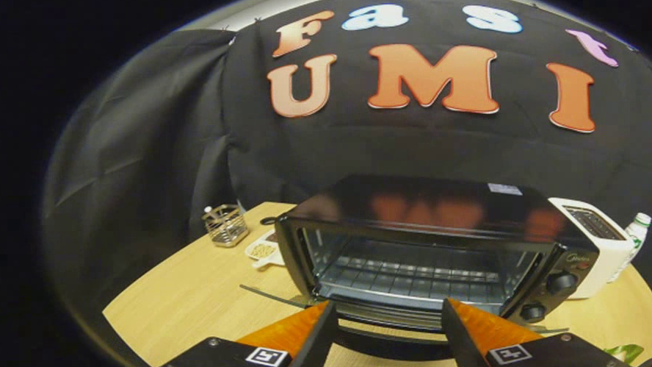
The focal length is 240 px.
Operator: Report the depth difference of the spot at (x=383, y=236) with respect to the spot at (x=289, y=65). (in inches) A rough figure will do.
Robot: -19
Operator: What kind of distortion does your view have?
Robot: Wide-angle fisheye curvature with dark corners
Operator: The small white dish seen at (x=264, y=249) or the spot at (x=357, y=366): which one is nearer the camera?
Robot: spot at (x=357, y=366)
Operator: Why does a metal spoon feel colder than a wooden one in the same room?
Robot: Metal conducts heat away from your hand faster than wood does.
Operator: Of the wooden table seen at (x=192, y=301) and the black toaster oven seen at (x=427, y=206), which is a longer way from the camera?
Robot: wooden table
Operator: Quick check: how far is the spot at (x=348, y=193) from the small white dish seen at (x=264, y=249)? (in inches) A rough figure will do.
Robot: 16
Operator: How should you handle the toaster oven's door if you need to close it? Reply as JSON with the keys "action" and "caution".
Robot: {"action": "lift the door gently by its front edge or handle until it shuts", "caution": "avoid slamming the glass and check whether it is hot first"}
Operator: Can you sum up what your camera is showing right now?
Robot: My gripper is in front of a black toaster oven on a light wooden table, with a white toaster to its right and large letters on a black backdrop behind.
